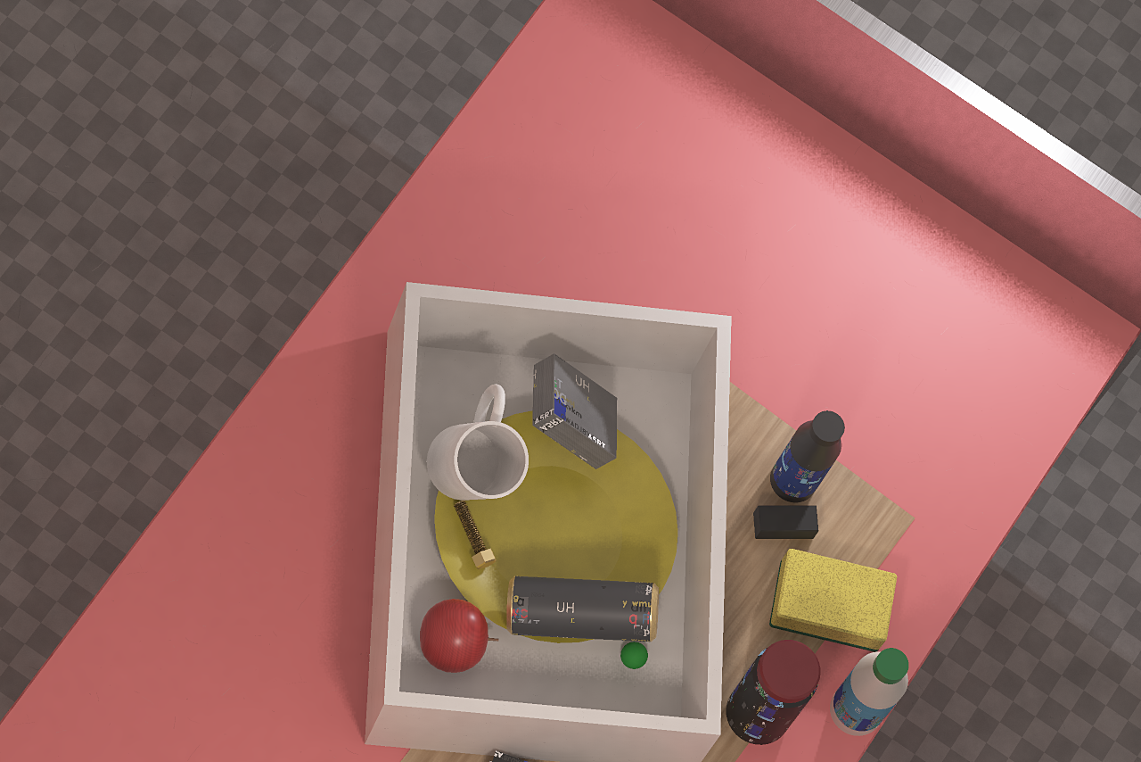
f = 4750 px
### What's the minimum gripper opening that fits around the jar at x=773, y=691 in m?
Roughly 0.06 m.

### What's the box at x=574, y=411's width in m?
It measures about 0.09 m.

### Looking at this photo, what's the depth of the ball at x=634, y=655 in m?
That's 4.30 m.

